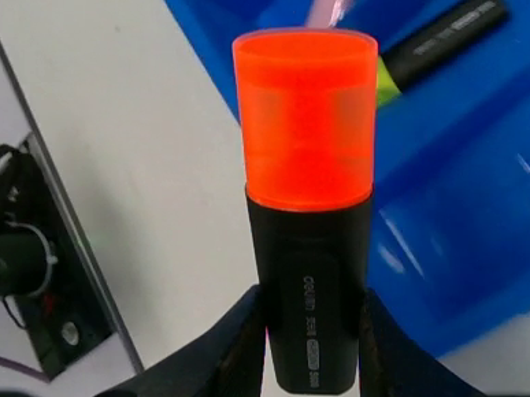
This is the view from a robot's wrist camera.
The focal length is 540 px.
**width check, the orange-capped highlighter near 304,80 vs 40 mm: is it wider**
no

